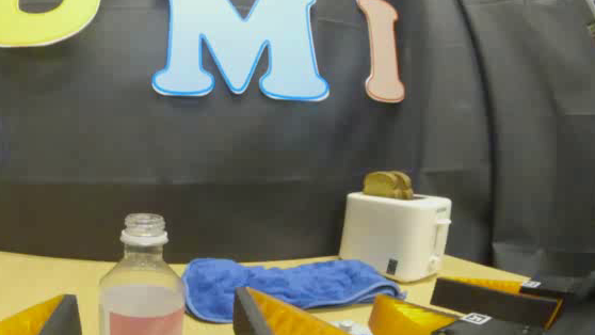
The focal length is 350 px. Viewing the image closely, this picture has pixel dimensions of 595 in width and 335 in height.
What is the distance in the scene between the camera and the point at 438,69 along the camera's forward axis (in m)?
0.94

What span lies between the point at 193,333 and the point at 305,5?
77.5 cm

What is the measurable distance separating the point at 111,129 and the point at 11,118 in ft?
0.69

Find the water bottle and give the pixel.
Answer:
(142,323)

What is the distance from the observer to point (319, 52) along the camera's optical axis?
2.462ft

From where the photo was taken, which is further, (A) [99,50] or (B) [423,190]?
(B) [423,190]

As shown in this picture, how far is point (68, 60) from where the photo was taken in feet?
1.69

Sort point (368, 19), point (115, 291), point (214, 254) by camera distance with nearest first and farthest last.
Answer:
point (115, 291) < point (214, 254) < point (368, 19)

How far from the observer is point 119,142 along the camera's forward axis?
0.57m

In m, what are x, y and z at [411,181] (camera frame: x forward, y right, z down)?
(0.885, 0.312, 0.046)

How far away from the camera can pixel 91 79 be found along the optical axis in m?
0.54

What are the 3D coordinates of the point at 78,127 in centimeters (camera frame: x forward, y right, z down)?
(53.1, -40.0, -8.4)

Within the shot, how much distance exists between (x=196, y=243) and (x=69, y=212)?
262 mm

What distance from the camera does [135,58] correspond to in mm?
574

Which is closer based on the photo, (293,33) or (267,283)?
(267,283)

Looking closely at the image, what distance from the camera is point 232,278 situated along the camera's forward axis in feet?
1.68

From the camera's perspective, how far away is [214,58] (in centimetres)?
64.2

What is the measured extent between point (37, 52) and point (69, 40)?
7.3 centimetres
